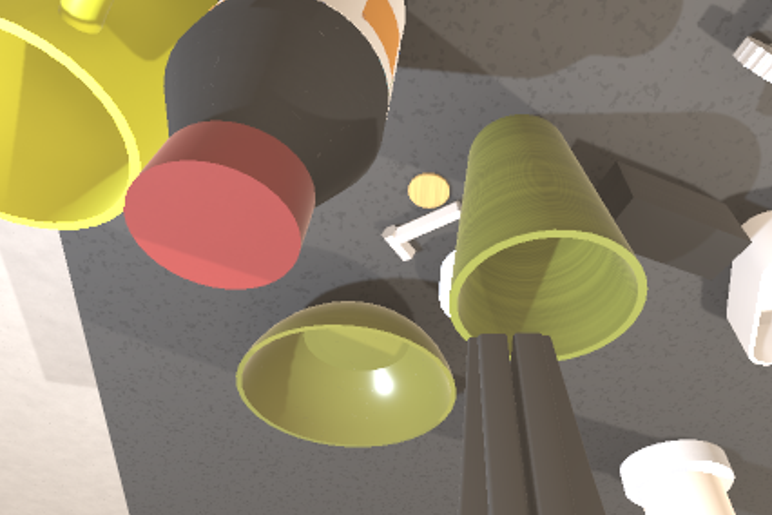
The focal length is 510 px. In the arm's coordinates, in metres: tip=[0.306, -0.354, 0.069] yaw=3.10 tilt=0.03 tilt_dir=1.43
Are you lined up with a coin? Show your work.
Coin: at (428, 191)
Where the gripper would land: (475, 67)
Gap right in the picture ≈ -0.023 m
Gap up in the picture ≈ -0.063 m
Picture right, in the arm's axes = (cos(yaw), sin(yaw)) = (cos(3.10), sin(3.10)) = (-0.999, 0.042)
Picture up, in the arm's axes = (-sin(yaw), cos(yaw)) = (-0.042, -0.999)
Move = gap right × picture right + gap up × picture up = -0.023 × (-0.999, 0.042) + (-0.063) × (-0.042, -0.999) = (0.026, 0.062) m
New position = tip + move = (0.306, -0.354) + (0.026, 0.062) = (0.332, -0.292) m
Distance to move = √(0.026² + 0.062²) = 0.067 m
Lined up (within 0.02 m)? 0.067 ≥ 0.02, so no
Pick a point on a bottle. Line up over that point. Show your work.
Bottle: at (272, 109)
Where the gripper would land: (475, 67)
Gap right in the picture ≈ -0.045 m
Gap up in the picture ≈ 0.043 m (as if seen from straight overhead; perspective puts the point's pixel below the landing spot)
Picture right, in the arm's axes = (cos(yaw), sin(yaw)) = (cos(3.10), sin(3.10)) = (-0.999, 0.042)
Picture up, in the arm's axes = (-sin(yaw), cos(yaw)) = (-0.042, -0.999)
Move = gap right × picture right + gap up × picture up = -0.045 × (-0.999, 0.042) + 0.043 × (-0.042, -0.999) = (0.043, -0.045) m
New position = tip + move = (0.306, -0.354) + (0.043, -0.045) = (0.349, -0.399) m
Distance to move = √(0.043² + (-0.045)²) = 0.062 m
Lined up before moving (within 0.02 m)? 0.062 ≥ 0.02, so no
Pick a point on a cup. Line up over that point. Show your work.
Cup: at (546, 272)
Where the gripper would land: (475, 67)
Gap right in the picture ≈ 0.029 m
Gap up in the picture ≈ -0.071 m
Picture right, in the arm's axes = (cos(yaw), sin(yaw)) = (cos(3.10), sin(3.10)) = (-0.999, 0.042)
Picture up, in the arm's axes = (-sin(yaw), cos(yaw)) = (-0.042, -0.999)
Move = gap right × picture right + gap up × picture up = 0.029 × (-0.999, 0.042) + (-0.071) × (-0.042, -0.999) = (-0.026, 0.072) m
New position = tip + move = (0.306, -0.354) + (-0.026, 0.072) = (0.280, -0.282) m
Distance to move = √((-0.026)² + 0.072²) = 0.077 m
Lined up before moving (within 0.02 m)? 0.077 ≥ 0.02, so no
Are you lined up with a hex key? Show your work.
Hex key: at (419, 229)
Where the gripper would land: (475, 67)
Gap right in the picture ≈ -0.029 m
Gap up in the picture ≈ -0.082 m
Picture right, in the arm's axes = (cos(yaw), sin(yaw)) = (cos(3.10), sin(3.10)) = (-0.999, 0.042)
Picture up, in the arm's axes = (-sin(yaw), cos(yaw)) = (-0.042, -0.999)
Move = gap right × picture right + gap up × picture up = -0.029 × (-0.999, 0.042) + (-0.082) × (-0.042, -0.999) = (0.032, 0.081) m
New position = tip + move = (0.306, -0.354) + (0.032, 0.081) = (0.338, -0.273) m
Distance to move = √(0.032² + 0.081²) = 0.087 m
Lined up (within 0.02 m)? 0.087 ≥ 0.02, so no
